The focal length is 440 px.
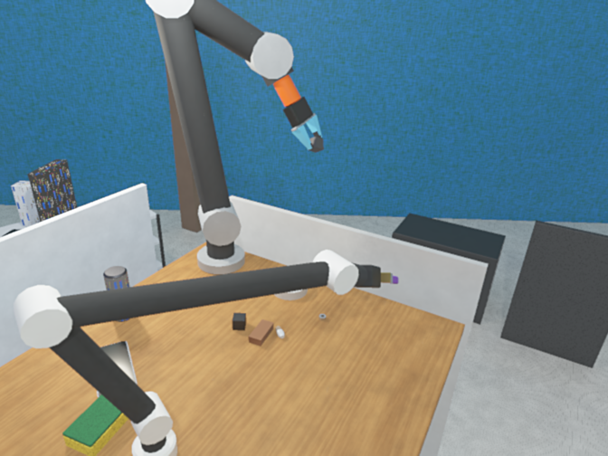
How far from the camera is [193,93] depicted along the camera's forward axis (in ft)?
3.44

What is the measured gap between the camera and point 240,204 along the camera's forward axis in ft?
4.90

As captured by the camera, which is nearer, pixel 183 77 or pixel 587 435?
pixel 183 77

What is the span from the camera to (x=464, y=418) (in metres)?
1.92

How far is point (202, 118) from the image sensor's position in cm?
108.3

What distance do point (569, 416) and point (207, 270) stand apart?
1763 millimetres

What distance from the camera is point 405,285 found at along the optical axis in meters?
1.29

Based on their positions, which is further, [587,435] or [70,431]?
[587,435]

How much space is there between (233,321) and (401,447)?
45.8 centimetres

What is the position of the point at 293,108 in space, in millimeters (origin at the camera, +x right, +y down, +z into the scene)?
(-29, -325, 1179)

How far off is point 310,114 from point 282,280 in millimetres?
693

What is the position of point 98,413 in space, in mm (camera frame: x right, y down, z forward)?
(-373, 337, 782)

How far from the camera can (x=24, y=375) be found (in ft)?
2.95

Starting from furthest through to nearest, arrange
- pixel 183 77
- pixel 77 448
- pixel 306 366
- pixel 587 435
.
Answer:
1. pixel 587 435
2. pixel 183 77
3. pixel 306 366
4. pixel 77 448

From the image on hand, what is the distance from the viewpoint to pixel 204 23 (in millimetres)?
1013

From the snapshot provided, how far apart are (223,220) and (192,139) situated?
0.766ft

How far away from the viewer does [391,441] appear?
0.80 meters

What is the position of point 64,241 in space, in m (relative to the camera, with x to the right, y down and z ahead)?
(-0.721, 0.039, 1.297)

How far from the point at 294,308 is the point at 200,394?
34.8cm

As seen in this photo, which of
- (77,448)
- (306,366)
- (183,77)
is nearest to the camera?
(77,448)

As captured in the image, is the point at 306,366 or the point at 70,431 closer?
the point at 70,431

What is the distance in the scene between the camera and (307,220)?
1381 millimetres

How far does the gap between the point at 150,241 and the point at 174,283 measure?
42.67 inches
